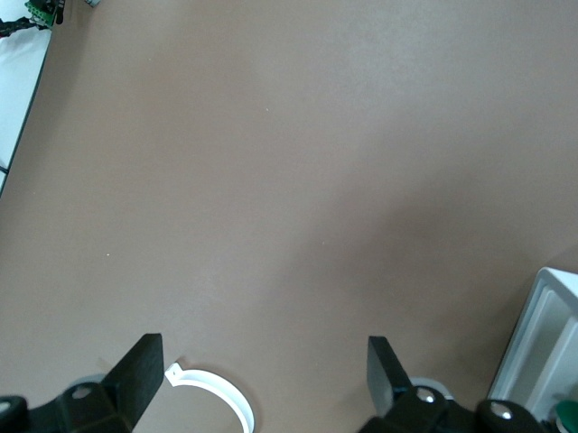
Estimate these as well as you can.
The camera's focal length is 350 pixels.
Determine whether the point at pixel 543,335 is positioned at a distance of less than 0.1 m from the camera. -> no
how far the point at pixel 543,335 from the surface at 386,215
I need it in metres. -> 0.188
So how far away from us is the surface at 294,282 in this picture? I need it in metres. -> 0.444
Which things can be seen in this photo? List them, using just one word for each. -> Gripper, arc, tray, panel
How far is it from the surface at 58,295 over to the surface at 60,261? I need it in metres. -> 0.068
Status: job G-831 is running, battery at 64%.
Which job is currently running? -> Job G-831
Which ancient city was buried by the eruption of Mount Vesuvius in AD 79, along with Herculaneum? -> Pompeii was buried by that eruption.
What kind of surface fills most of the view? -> It is a plain, smooth, beige-brown surface.
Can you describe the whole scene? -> The camera looks down at a mostly empty, smooth brownish surface with soft shadows across it. Two black gripper fingers reach in from the bottom, with a white curved piece between them. A pale tray-like object is at the lower right, and part of a white panel shows at the upper left.
